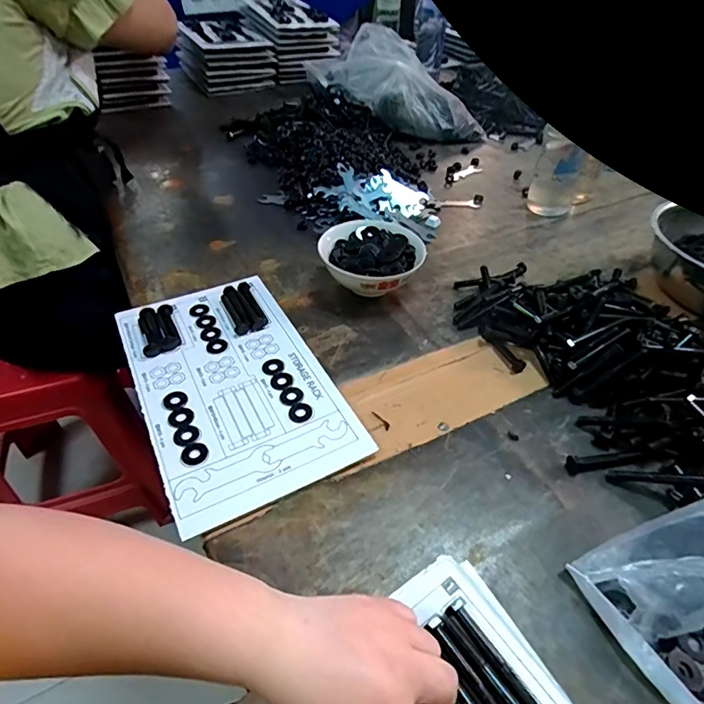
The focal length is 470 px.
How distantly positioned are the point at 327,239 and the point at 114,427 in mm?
624

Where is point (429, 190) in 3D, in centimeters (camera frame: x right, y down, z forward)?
(14.5, -30.3, 89.0)

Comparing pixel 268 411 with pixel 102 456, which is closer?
pixel 268 411

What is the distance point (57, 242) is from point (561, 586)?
79.7 cm

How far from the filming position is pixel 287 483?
0.432 m

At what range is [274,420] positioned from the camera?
18.99 inches

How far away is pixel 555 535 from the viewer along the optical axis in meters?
0.405

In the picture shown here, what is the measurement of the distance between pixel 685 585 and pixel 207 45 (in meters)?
1.565

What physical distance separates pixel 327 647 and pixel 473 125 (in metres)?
1.096

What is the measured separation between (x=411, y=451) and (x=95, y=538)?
0.285 m

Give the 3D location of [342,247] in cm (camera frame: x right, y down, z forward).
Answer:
(-1.3, -14.3, 64.9)

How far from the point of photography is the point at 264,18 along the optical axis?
144.7 centimetres

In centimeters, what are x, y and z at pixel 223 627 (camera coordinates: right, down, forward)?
(-6.6, 14.3, 24.5)

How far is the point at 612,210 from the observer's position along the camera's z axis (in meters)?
0.853

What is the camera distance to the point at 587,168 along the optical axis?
820 mm

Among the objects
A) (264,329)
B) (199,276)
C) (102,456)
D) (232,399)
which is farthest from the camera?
(102,456)

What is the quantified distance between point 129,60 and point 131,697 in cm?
122.5

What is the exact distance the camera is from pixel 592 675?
338mm

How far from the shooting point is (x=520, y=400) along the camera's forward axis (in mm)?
516

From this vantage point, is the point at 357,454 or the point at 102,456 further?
the point at 102,456

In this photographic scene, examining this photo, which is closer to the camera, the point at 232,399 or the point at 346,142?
the point at 232,399

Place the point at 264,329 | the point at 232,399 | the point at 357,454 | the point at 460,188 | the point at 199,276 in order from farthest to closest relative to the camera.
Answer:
the point at 460,188, the point at 199,276, the point at 264,329, the point at 232,399, the point at 357,454

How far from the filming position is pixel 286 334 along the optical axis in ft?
1.903
